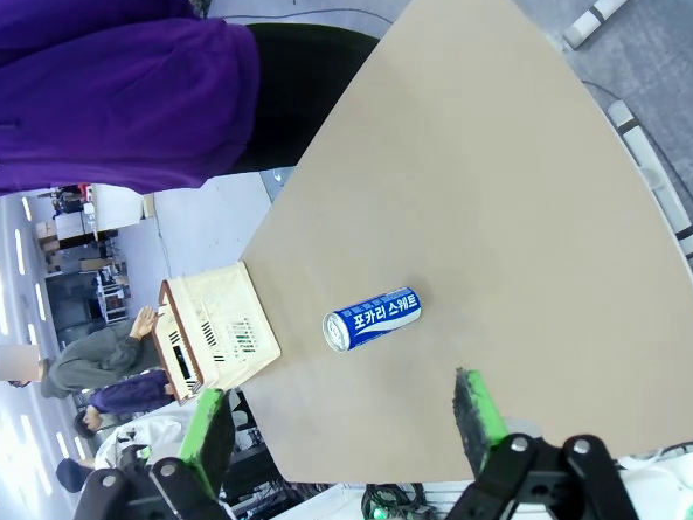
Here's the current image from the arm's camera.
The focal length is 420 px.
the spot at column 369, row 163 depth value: 600 mm
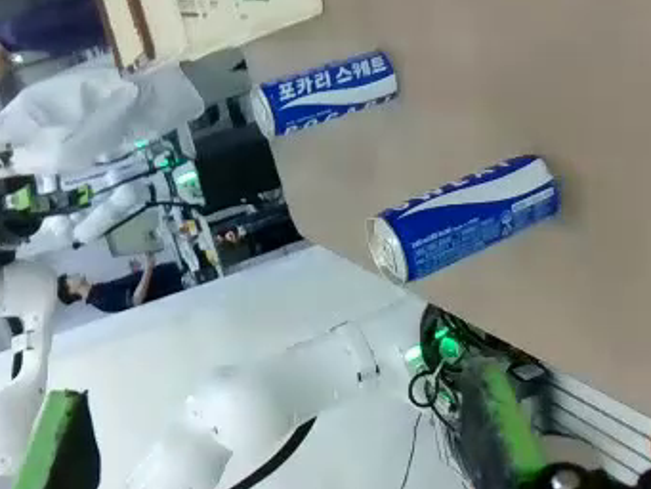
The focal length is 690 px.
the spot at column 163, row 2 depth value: 665 mm
